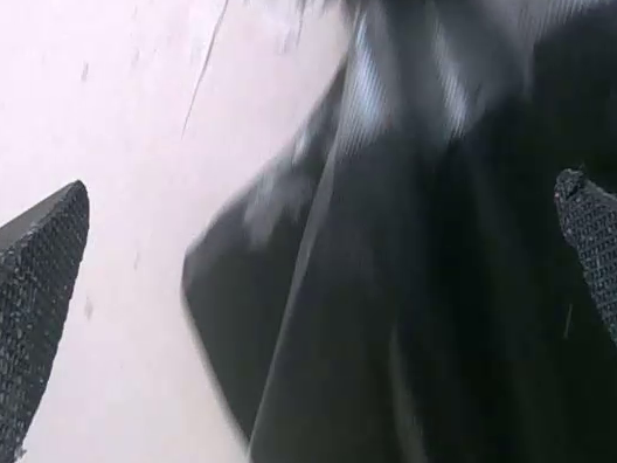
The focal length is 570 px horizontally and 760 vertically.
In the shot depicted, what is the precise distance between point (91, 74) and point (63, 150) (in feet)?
0.14

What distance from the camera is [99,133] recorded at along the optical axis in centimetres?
26.7

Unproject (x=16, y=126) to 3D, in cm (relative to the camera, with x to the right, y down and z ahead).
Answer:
(-16.3, -4.4, 30.4)

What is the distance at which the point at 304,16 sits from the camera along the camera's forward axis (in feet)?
0.64

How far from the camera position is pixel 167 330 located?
0.898 ft

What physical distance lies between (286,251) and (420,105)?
7.2 cm

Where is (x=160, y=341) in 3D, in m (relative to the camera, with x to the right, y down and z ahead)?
(-0.073, 0.040, 0.278)

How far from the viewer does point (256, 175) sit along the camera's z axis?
224 mm

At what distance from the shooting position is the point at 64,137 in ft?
0.93

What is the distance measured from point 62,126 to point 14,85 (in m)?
0.04

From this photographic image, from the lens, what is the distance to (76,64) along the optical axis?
0.27 m

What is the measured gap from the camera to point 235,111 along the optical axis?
222 millimetres

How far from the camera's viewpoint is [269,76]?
8.24 inches

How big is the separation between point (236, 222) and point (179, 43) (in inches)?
2.46

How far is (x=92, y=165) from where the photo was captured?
27.6 centimetres

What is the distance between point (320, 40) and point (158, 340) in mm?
147

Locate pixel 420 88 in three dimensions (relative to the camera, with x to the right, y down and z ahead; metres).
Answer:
(0.028, -0.028, 0.147)
